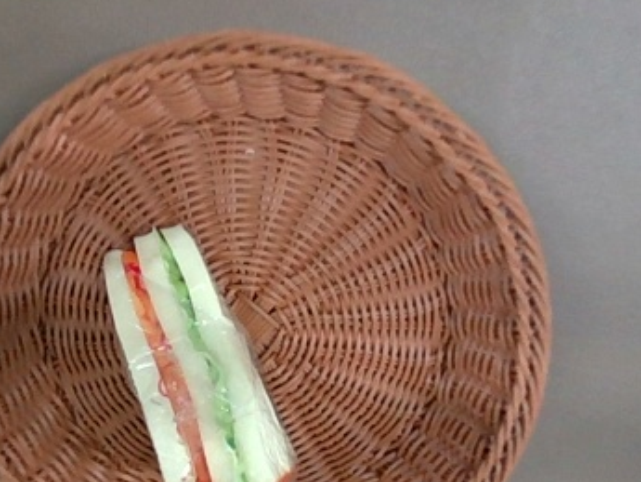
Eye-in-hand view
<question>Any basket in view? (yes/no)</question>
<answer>yes</answer>
